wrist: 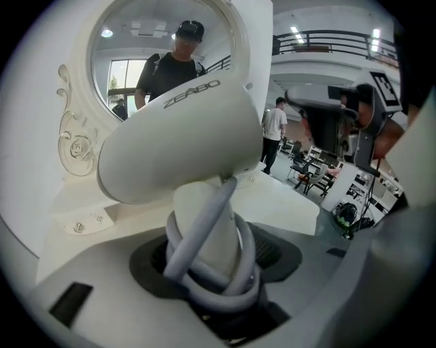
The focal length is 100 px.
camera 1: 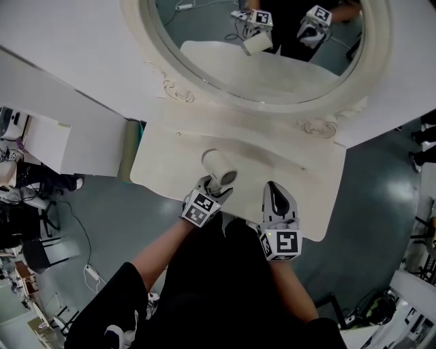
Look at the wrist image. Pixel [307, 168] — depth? 84.7 inches
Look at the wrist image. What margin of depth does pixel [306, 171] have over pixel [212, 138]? 81.5 inches
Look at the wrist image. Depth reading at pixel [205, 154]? 2.6 inches
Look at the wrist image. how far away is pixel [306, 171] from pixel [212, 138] 119.6 inches
